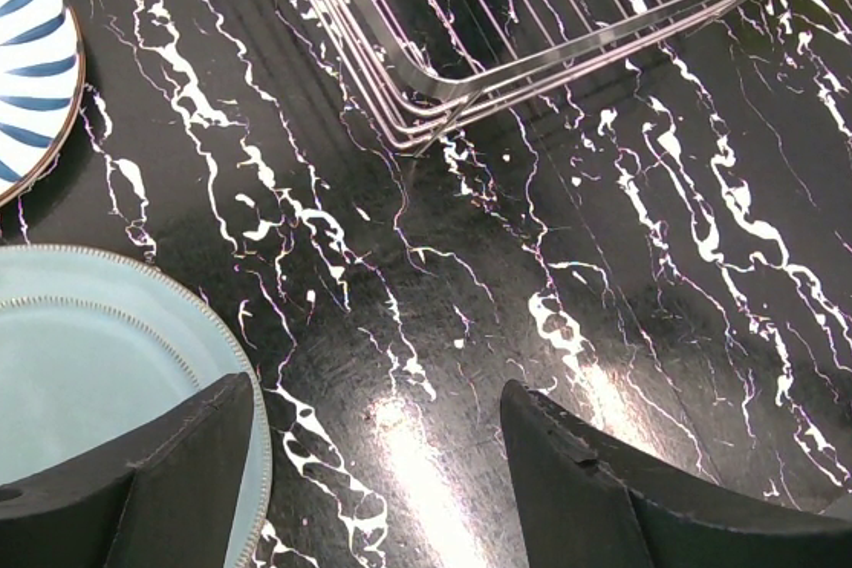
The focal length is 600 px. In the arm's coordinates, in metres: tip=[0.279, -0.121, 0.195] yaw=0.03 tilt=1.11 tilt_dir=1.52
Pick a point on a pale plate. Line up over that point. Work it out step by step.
Pale plate: at (37, 351)
Where the gripper would land: (321, 432)
Offset right in the picture ≈ -0.150 m
Offset up in the picture ≈ 0.037 m
Picture right, in the arm's axes = (cos(yaw), sin(yaw)) = (cos(0.03), sin(0.03)) = (1.000, 0.030)
Picture up, in the arm's axes = (-sin(yaw), cos(yaw)) = (-0.030, 1.000)
Move = offset right × picture right + offset up × picture up = -0.150 × (1.000, 0.030) + 0.037 × (-0.030, 1.000) = (-0.151, 0.033) m
Goal = tip + move = (0.279, -0.121) + (-0.151, 0.033) = (0.128, -0.088) m
Distance to move = √((-0.151)² + 0.033²) = 0.155 m
Lined up already (within 0.02 m)? 0.155 ≥ 0.02, so no
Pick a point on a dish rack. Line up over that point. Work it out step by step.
Dish rack: at (448, 35)
Where the gripper would land: (321, 432)
Offset right in the picture ≈ 0.073 m
Offset up in the picture ≈ 0.259 m
Picture right, in the arm's axes = (cos(yaw), sin(yaw)) = (cos(0.03), sin(0.03)) = (1.000, 0.030)
Picture up, in the arm's axes = (-sin(yaw), cos(yaw)) = (-0.030, 1.000)
Move = offset right × picture right + offset up × picture up = 0.073 × (1.000, 0.030) + 0.259 × (-0.030, 1.000) = (0.065, 0.261) m
Goal = tip + move = (0.279, -0.121) + (0.065, 0.261) = (0.344, 0.140) m
Distance to move = √(0.065² + 0.261²) = 0.269 m
Lined up already (within 0.02 m)? 0.269 ≥ 0.02, so no
